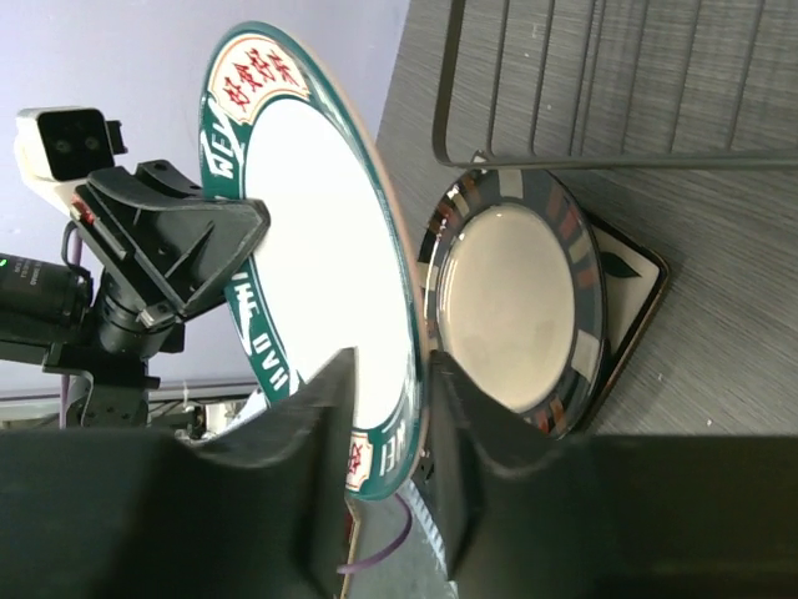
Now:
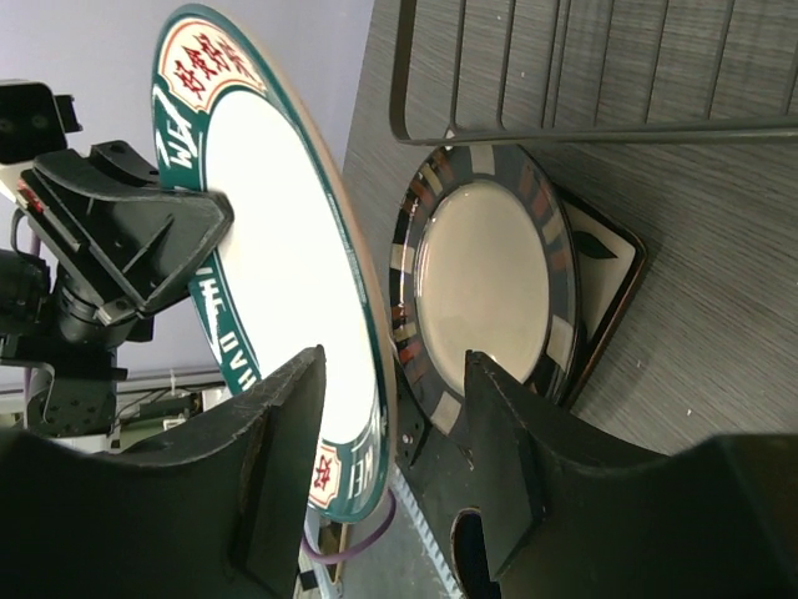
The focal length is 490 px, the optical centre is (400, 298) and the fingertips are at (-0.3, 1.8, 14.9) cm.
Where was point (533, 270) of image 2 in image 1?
[558, 287]
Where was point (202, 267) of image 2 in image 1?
[238, 272]
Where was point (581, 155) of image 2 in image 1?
[606, 182]
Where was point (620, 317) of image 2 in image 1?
[642, 333]
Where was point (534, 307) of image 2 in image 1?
[559, 323]
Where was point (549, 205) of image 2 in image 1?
[577, 226]
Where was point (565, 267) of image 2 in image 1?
[592, 284]
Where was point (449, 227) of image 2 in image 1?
[474, 248]
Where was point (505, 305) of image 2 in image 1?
[530, 321]
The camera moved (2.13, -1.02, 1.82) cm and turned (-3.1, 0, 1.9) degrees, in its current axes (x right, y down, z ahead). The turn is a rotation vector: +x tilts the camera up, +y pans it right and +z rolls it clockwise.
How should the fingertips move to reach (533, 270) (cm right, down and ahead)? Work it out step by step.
Match in image 1: (558, 287)
Lens distortion: small
With the camera's turn undone = (558, 287) rotated by (3.1, 0, -1.9) degrees = (558, 255)
Shift in x = 558 - 533 = 25 px
Pixels from centre = 558 - 400 = 158 px
Depth = (focal length · move right - pixels from centre · move ahead) / shift = (490 · 2.13 - 158 · 1.82) / 25 = (1043.7 - 287.56) / 25 = 756.14 / 25 = 30.2 cm
Right of the camera = (x - centre x) · depth / focal length = (533 - 400) · 30.2 / 490 = 8.2 cm
Down from the camera = (y - centre y) · depth / focal length = (270 - 298) · 30.2 / 490 = -1.7 cm
Offset = (right, down, depth) - fingertips = (8.2, -1.7, 30.2) - (-0.3, 1.8, 14.9) = (8.5, -3.5, 15.3) cm
Between the fingers? no
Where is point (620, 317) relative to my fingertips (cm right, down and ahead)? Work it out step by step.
Match in image 1: (642, 333)
Lens distortion: small
With the camera's turn undone = (642, 333) rotated by (3.1, 0, -1.9) degrees = (642, 298)
Shift in x = 642 - 620 = 22 px
Pixels from centre = 642 - 400 = 242 px
Depth = (focal length · move right - pixels from centre · move ahead) / shift = (490 · 2.13 - 242 · 1.82) / 22 = (1043.7 - 440.44) / 22 = 603.26 / 22 = 27.4 cm
Right of the camera = (x - centre x) · depth / focal length = (620 - 400) · 27.4 / 490 = 12.3 cm
Down from the camera = (y - centre y) · depth / focal length = (317 - 298) · 27.4 / 490 = 1.1 cm
Offset = (right, down, depth) - fingertips = (12.3, 1.1, 27.4) - (-0.3, 1.8, 14.9) = (12.6, -0.7, 12.5) cm
Between the fingers? no
